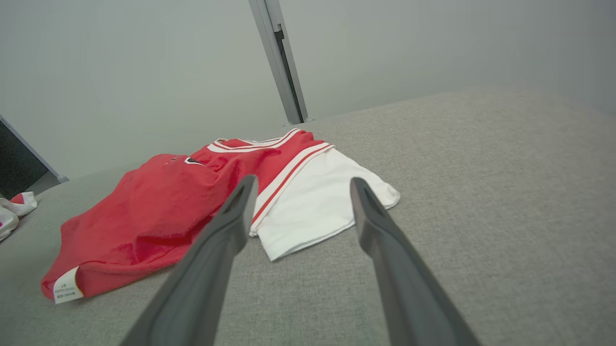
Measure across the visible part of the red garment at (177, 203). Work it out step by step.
Actual size ≈ 32.3 cm
Endpoints: (55, 260), (315, 140)
Size in the image = √((315 − 55)² + (260 − 140)²) = 286 px
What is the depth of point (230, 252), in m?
0.076
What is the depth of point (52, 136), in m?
0.807
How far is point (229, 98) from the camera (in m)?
0.687
